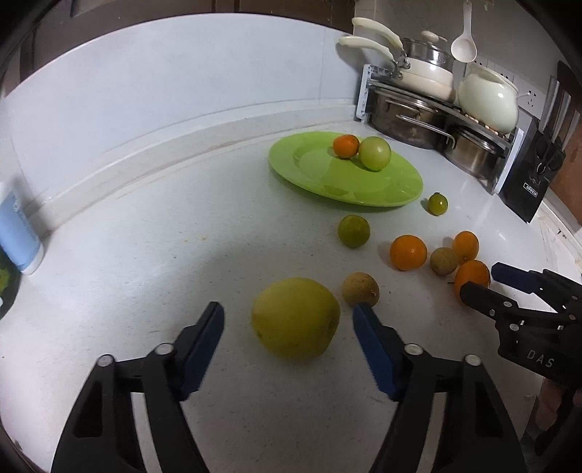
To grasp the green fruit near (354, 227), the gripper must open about 2.9 cm.
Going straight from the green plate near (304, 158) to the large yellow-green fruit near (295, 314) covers 25.9 cm.
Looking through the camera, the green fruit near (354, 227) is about 18.8 cm away.
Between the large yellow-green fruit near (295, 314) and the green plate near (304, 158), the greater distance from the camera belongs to the green plate.
